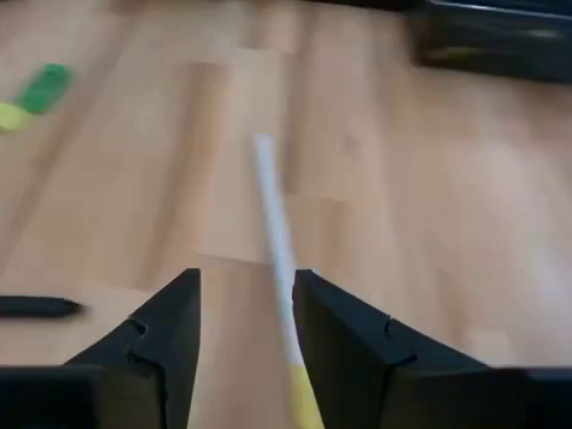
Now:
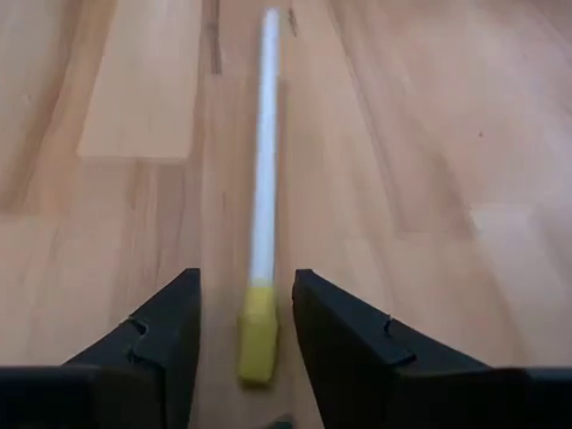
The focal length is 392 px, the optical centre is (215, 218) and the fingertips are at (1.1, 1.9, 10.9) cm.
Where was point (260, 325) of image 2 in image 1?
[306, 393]
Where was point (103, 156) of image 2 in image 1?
[211, 255]
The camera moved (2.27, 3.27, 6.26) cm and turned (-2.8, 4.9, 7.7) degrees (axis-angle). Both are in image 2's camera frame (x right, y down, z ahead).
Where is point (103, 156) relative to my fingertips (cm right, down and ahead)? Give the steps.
Same point in image 1: (211, 255)
Lens distortion: small
Corrected for the turn = (211, 255) rotated by (2.8, -4.9, -7.7) degrees = (181, 238)
Parallax in y = 238 - 156 = 82 px
Pixels from centre = 238 - 218 = 20 px
Depth = (focal length * move down - pixels from centre * move ahead) / parallax = (392 * 3.27 - 20 * 6.26) / 82 = (1281.84 - 125.2) / 82 = 1156.64 / 82 = 14.1 cm
Right of the camera = (x - centre x) * depth / focal length = (103 - 215) * 14.1 / 392 = -4.0 cm
Down from the camera = (y - centre y) * depth / focal length = (156 - 218) * 14.1 / 392 = -2.2 cm
Offset = (right, down, depth) - fingertips = (-4.0, -2.2, 14.1) - (1.1, 1.9, 10.9) = (-5.1, -4.1, 3.2) cm
Between the fingers? no
